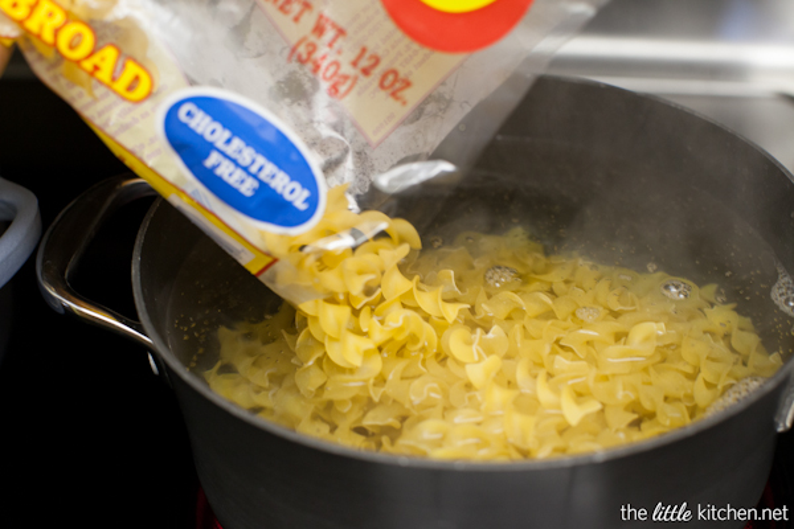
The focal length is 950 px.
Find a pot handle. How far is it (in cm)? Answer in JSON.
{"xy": [73, 247], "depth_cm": 37.1}
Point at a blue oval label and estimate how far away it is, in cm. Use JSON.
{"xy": [245, 158], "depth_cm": 33.8}
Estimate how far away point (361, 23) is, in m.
0.349
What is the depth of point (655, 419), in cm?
35.5
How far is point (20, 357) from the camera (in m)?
0.436
